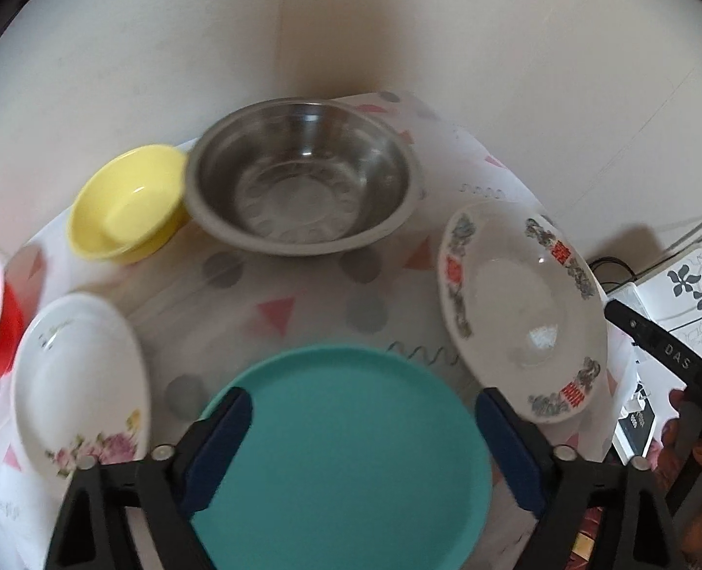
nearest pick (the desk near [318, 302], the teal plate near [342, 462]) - The teal plate.
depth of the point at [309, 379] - 19.5 cm.
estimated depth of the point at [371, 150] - 28.7 cm.
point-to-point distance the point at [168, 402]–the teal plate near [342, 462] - 13.6 cm.
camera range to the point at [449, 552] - 14.9 cm.
